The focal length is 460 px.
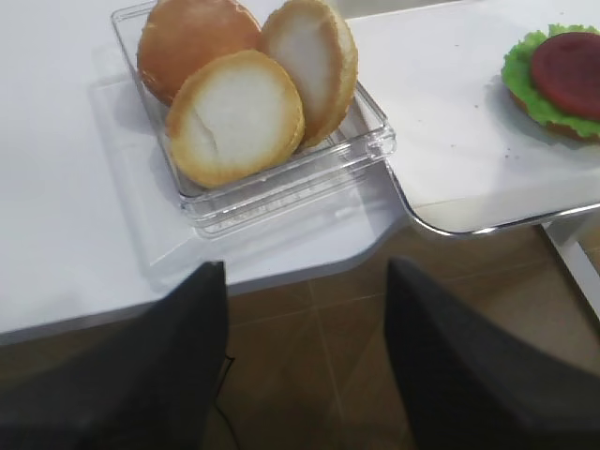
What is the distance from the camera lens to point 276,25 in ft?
0.988

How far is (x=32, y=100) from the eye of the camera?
14.31 inches

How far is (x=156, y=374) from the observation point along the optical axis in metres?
0.068

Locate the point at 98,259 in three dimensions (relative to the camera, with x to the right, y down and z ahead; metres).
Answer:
(-0.128, 0.035, 0.294)

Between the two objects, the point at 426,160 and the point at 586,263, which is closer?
the point at 426,160

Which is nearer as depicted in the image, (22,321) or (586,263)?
(22,321)

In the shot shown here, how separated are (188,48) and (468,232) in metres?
0.219

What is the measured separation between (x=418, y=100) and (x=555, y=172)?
0.368ft

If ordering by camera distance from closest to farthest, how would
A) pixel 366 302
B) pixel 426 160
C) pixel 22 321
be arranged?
pixel 22 321
pixel 426 160
pixel 366 302

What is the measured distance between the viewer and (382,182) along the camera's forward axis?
32.1 cm

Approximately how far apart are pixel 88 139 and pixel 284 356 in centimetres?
81.8

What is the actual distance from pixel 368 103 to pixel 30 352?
1.023 m

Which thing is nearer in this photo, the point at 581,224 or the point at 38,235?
the point at 38,235

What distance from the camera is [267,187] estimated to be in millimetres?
293

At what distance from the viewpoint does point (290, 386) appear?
1.020m

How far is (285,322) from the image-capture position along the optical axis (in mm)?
1088

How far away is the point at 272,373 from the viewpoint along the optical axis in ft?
3.392

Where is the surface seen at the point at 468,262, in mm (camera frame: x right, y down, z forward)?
(418, 148, 1153)

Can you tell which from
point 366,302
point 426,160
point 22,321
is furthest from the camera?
point 366,302

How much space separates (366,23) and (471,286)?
2.896 feet

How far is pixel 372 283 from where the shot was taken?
1128 millimetres

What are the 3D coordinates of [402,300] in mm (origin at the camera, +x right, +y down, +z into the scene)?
(23, 22, 103)

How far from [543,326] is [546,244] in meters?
0.222
